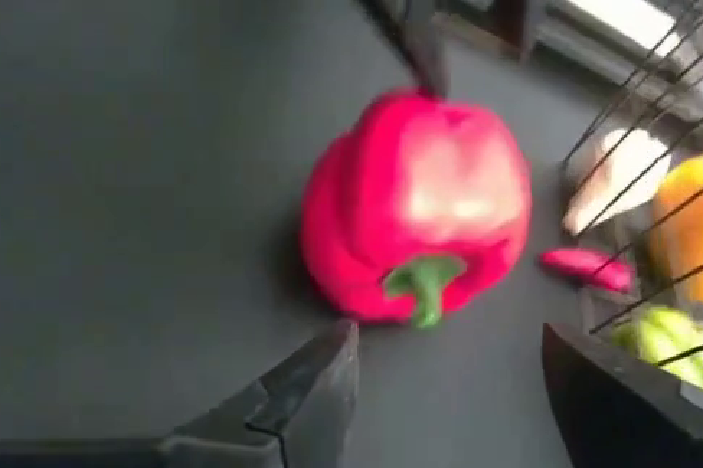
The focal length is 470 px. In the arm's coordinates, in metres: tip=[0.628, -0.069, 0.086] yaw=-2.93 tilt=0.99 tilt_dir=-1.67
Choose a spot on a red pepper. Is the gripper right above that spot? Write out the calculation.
Red pepper: at (415, 200)
Spot straight below the gripper: (343, 417)
Error right in the image ≈ -0.005 m (as if seen from straight overhead; perspective puts the point's pixel right of the landing spot)
Error up in the image ≈ 0.047 m
Image right, in the arm's axes = (cos(yaw), sin(yaw)) = (cos(-2.93), sin(-2.93)) = (-0.978, -0.210)
Image up, in the arm's axes = (-sin(yaw), cos(yaw)) = (0.210, -0.978)
Move = error right × image right + error up × image up = -0.005 × (-0.978, -0.210) + 0.047 × (0.210, -0.978) = (0.015, -0.045) m
New position = tip + move = (0.628, -0.069) + (0.015, -0.045) = (0.643, -0.114) m
Length of the move = √(0.015² + (-0.045)²) = 0.047 m
Lined up (within 0.02 m)? 0.047 ≥ 0.02, so no
